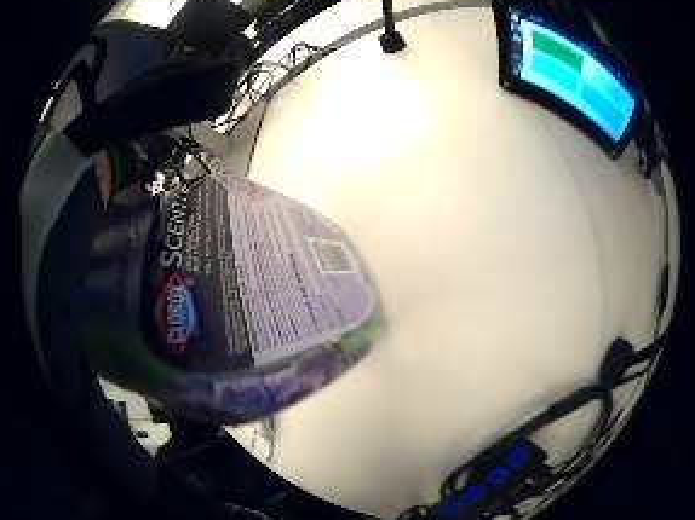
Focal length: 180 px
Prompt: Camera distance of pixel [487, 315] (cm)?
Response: 9.1

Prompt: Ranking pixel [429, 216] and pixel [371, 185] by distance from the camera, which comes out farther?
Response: pixel [371, 185]

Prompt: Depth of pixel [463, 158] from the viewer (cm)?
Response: 10.0

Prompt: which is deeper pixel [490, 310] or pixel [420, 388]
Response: pixel [420, 388]

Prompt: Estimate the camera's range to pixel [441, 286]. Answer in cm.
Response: 11.0

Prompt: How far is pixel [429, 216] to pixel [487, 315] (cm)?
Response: 7.4

